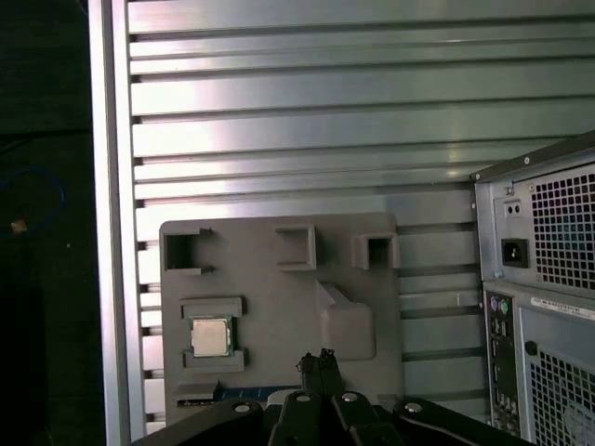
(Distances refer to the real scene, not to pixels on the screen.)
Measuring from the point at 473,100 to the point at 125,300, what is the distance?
38.5 cm

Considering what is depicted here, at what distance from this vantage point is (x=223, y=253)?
13.32 inches

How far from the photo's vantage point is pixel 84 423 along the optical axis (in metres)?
1.18

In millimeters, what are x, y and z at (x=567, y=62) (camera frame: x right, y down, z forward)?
(267, -163, 359)

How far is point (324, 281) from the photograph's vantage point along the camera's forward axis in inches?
13.37

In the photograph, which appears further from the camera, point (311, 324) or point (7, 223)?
point (7, 223)

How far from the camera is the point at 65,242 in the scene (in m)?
1.20

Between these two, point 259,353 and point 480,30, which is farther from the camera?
point 480,30

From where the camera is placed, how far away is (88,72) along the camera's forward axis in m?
1.22

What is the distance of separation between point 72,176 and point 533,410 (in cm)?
135.2

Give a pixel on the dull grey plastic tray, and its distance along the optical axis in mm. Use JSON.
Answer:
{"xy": [271, 308], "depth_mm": 337}

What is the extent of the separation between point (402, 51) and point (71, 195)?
3.955 ft

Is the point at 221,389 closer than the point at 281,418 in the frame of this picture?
No

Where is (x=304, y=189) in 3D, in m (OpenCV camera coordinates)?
(0.006, -0.037, 0.350)

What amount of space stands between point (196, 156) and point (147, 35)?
128 mm

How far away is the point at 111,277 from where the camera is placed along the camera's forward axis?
1.121ft

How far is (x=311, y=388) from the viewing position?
12.7 cm

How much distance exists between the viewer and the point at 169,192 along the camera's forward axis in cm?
34.6
